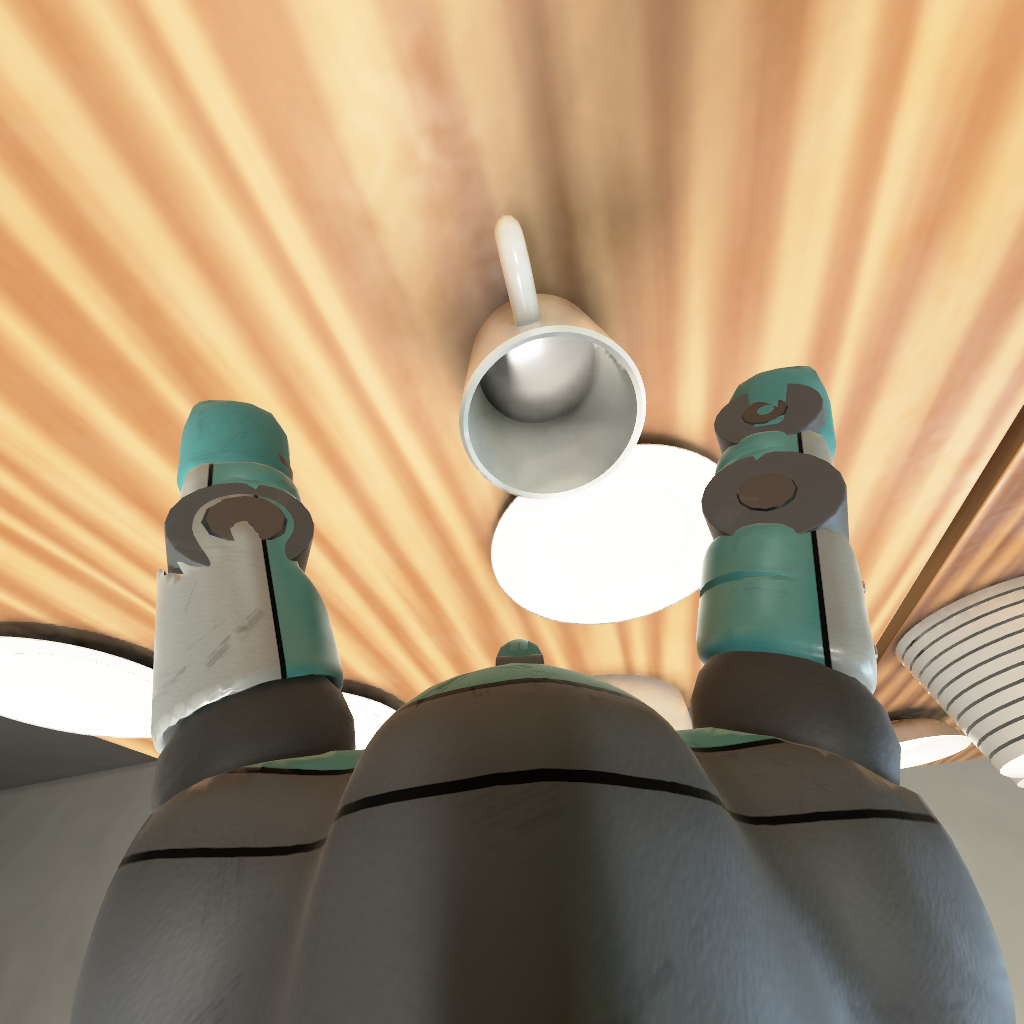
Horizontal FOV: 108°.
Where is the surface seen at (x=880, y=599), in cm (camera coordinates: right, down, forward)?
(42.1, 10.0, 42.0)

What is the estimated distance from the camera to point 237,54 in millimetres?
151

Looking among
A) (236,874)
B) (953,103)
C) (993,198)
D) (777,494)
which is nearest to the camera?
(236,874)

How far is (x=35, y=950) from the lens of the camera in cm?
220.0

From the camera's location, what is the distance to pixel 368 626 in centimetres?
41.0

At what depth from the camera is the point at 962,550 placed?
1.776ft

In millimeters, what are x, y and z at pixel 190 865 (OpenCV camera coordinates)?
(-32, 35, 36)

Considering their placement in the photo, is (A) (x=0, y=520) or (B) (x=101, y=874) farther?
(B) (x=101, y=874)

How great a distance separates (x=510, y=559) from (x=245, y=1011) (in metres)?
0.300

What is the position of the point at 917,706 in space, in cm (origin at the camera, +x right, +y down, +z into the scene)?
(100.8, 48.4, 91.5)

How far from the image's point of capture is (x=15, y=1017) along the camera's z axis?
6.526 ft

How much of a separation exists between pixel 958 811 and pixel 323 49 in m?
2.760

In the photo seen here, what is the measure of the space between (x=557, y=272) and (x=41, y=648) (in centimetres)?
60.8

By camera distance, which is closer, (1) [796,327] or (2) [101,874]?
(1) [796,327]

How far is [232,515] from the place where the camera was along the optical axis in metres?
0.068

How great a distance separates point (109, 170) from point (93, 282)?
5.8 centimetres

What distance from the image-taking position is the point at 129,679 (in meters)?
0.449

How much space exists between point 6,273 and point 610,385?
0.326 metres

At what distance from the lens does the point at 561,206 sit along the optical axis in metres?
0.186

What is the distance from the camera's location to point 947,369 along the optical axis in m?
0.250

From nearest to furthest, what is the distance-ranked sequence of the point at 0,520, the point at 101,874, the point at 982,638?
the point at 0,520 < the point at 982,638 < the point at 101,874

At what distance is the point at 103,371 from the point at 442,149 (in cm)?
24.1

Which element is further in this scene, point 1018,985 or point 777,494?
point 1018,985
